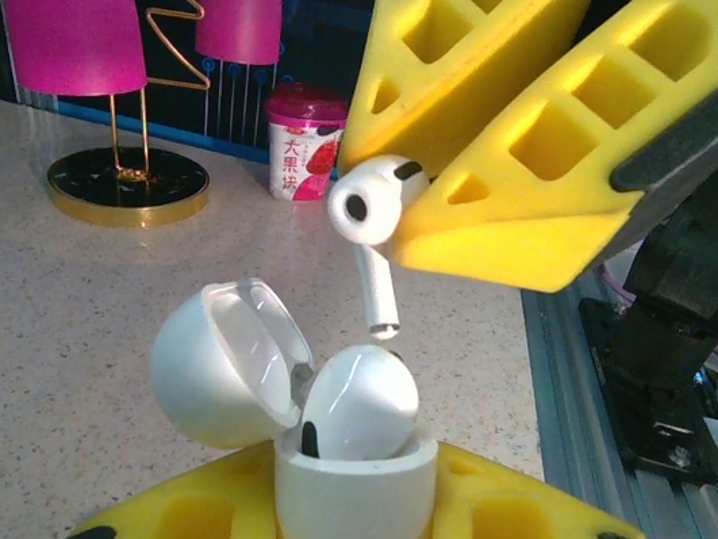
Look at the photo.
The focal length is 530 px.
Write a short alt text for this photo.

Yellow gripper fingers hold a white earbud above an open white case on a speckled table.

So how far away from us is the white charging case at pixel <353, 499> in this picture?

5.8 cm

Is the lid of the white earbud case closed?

No, the lid of the case is open.

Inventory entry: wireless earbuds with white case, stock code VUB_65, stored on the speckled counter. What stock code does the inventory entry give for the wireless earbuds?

VUB_65

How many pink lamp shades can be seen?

Two pink lamp shades can be seen.

